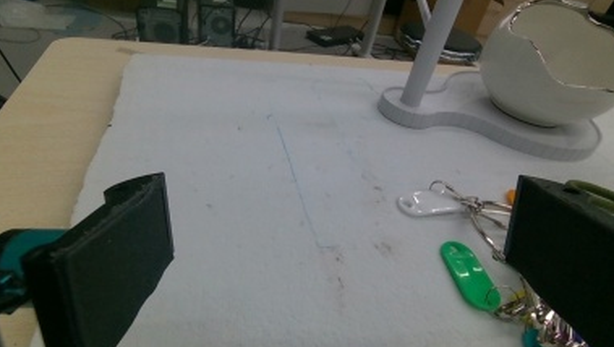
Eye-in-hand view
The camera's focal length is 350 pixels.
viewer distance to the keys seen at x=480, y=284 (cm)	20.8
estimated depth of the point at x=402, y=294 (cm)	19.9
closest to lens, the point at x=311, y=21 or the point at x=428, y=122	point at x=428, y=122
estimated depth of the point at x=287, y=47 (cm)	213.7
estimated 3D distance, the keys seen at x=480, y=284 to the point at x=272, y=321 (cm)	12.4
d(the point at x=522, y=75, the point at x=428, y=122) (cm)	9.4
